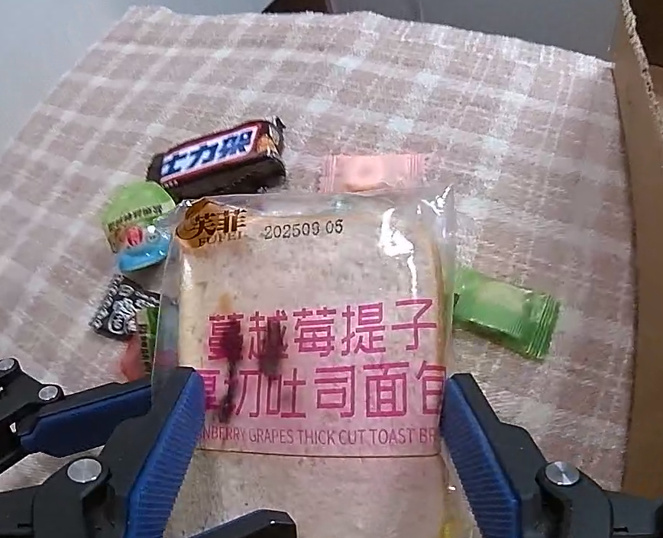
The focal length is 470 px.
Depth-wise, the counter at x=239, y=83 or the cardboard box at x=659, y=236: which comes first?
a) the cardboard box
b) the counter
a) the cardboard box
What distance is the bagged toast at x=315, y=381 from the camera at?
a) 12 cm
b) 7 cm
a) 12 cm
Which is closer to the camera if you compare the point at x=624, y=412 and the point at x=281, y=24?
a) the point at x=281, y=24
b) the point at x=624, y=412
b) the point at x=624, y=412
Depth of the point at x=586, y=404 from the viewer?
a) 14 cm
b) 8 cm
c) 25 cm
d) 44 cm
a) 14 cm
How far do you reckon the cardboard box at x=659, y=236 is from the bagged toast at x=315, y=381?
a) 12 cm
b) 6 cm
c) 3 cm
a) 12 cm
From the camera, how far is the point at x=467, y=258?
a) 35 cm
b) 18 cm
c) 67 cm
b) 18 cm
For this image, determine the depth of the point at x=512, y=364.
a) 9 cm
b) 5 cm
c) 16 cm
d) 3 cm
c) 16 cm
